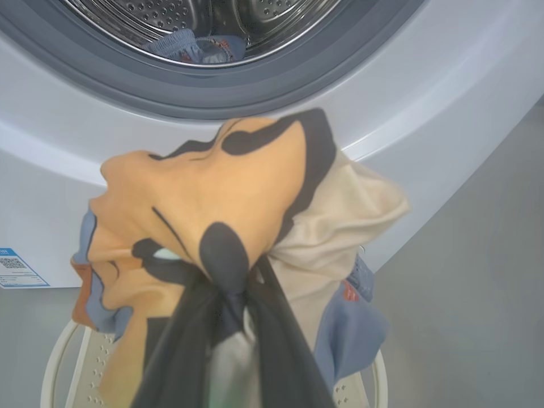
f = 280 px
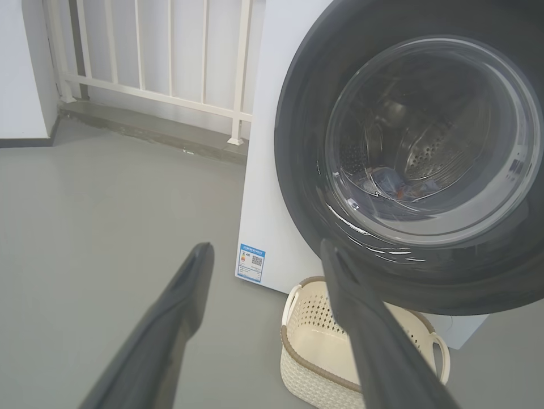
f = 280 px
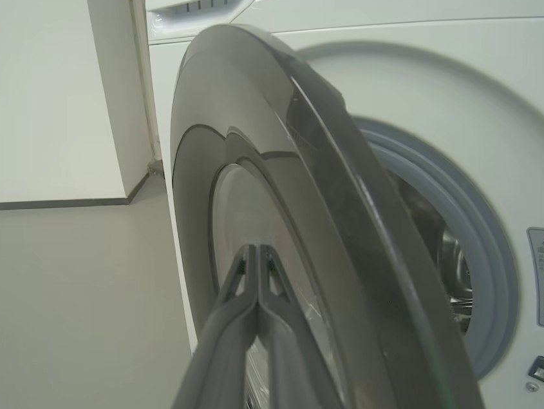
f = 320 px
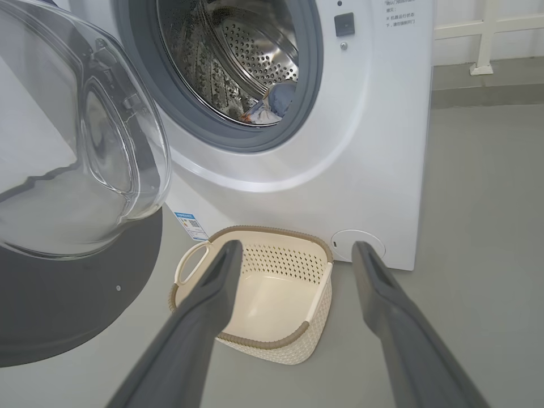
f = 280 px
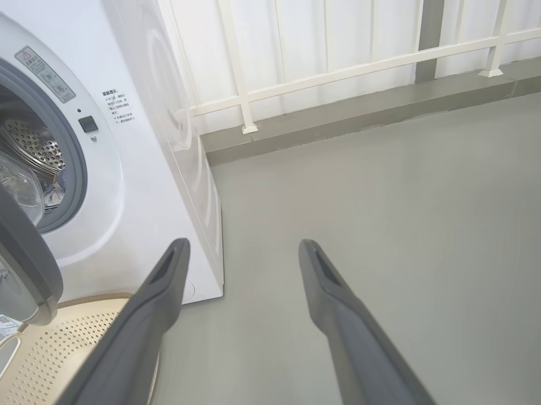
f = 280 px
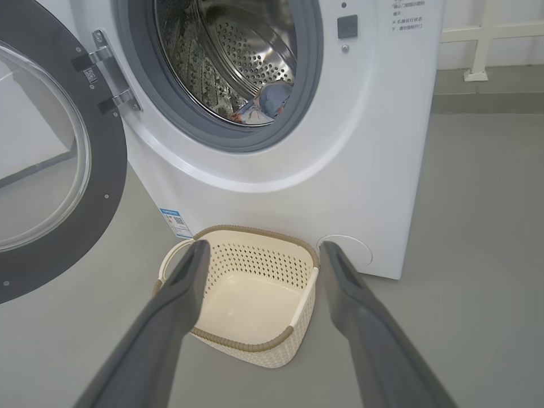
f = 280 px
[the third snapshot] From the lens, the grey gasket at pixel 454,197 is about 24.0 centimetres away.
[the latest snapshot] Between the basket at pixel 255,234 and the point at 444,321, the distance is 35.0 centimetres.
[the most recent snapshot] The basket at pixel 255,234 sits 54.8 centimetres from the camera.
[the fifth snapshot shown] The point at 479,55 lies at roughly 123.3 centimetres from the camera.
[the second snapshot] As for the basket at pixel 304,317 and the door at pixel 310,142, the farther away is the basket.
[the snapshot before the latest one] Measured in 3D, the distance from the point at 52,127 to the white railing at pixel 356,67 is 108.0 centimetres.
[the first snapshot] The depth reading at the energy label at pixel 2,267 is 29.0 centimetres.
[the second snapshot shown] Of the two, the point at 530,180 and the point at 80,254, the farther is the point at 80,254.
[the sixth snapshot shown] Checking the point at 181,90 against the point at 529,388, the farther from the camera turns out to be the point at 181,90.
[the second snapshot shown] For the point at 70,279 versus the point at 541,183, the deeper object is the point at 70,279.
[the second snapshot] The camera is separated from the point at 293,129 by 46.9 centimetres.
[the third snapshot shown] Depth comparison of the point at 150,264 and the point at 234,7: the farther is the point at 150,264.
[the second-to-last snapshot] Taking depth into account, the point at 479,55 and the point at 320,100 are 68.3 centimetres apart.
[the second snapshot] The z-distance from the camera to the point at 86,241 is 75.5 centimetres.
